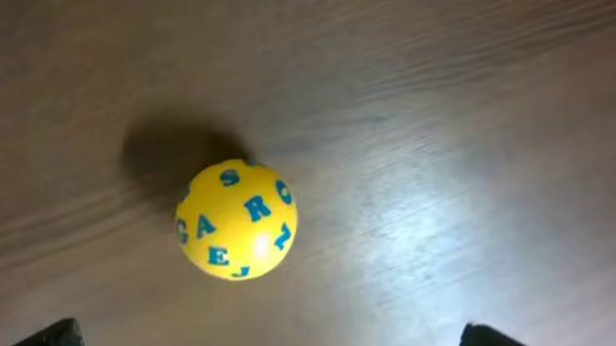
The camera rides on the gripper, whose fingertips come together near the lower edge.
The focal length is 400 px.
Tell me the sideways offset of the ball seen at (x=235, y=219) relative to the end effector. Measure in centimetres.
About 2.0cm left, I think.
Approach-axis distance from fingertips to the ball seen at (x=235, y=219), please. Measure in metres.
Estimated 0.096m.
